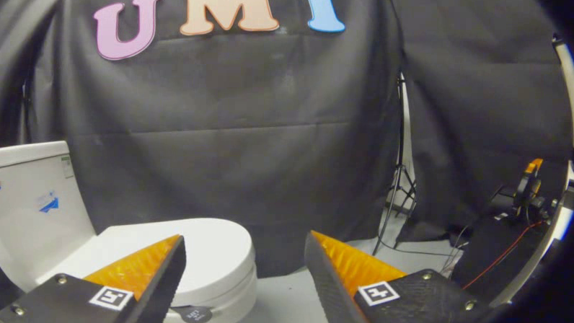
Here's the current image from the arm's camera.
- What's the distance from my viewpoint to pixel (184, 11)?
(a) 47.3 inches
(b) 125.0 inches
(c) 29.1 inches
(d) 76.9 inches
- c
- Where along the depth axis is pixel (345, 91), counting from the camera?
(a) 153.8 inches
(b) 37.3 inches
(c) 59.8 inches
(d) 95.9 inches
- b
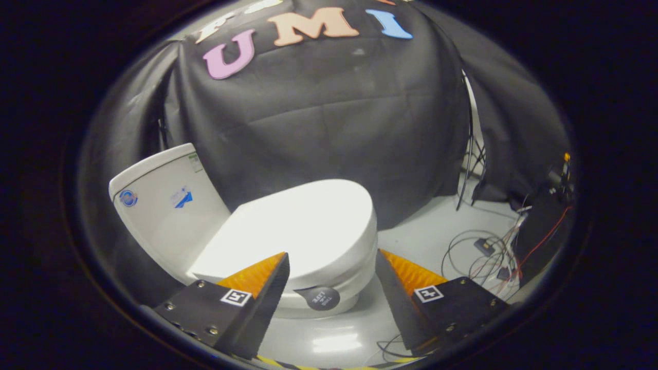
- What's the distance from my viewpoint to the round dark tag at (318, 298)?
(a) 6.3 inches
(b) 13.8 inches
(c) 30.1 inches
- a
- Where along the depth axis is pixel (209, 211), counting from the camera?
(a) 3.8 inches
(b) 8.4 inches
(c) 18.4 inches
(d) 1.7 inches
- c
